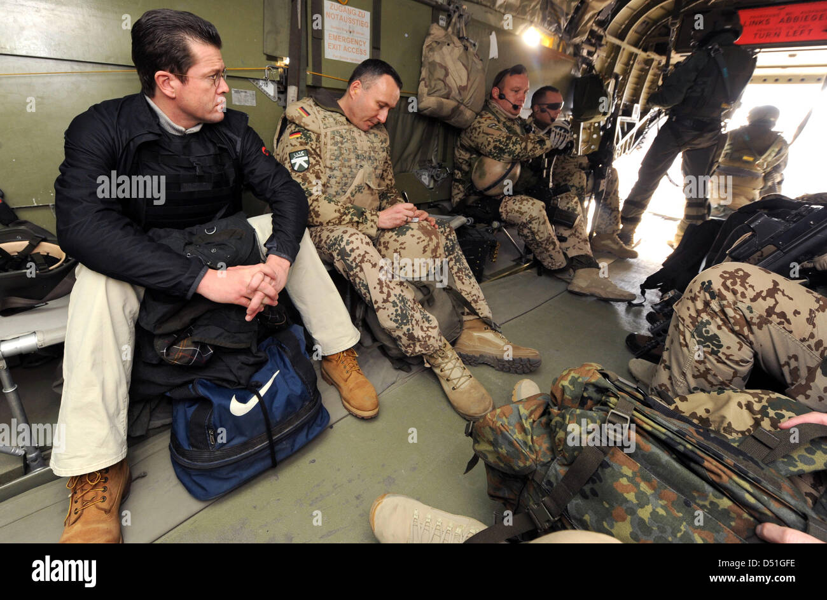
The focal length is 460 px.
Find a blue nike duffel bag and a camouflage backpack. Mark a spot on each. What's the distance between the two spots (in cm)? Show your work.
Blue nike duffel bag: at (247, 421), depth ≈ 100.2 cm
Camouflage backpack: at (451, 76), depth ≈ 195.1 cm
Gap in the image plane ≈ 131.6 cm
Depth gap = 195.1 − 100.2 = 94.9 cm
Straight-line distance = √(gap in the image plane² + depth gap²) = √(131.6² + 94.9²) = 162.2 cm
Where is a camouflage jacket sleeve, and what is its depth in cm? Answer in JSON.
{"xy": [317, 184], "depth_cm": 142.7}
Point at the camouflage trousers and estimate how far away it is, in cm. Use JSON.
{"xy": [396, 266], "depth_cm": 139.5}
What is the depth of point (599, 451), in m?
0.75
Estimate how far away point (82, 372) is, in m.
0.91
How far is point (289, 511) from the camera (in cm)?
98.2
